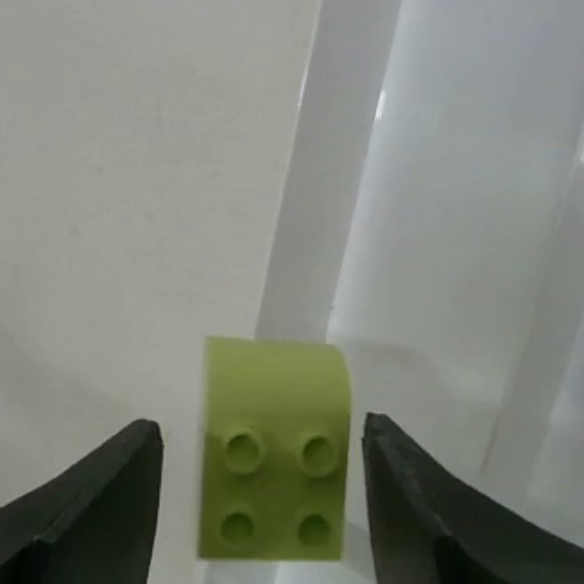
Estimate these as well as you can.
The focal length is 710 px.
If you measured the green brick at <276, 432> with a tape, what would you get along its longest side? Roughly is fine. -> around 5 centimeters
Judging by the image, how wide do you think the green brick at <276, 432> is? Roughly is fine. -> around 3 centimeters
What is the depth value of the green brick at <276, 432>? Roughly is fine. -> around 15 centimeters
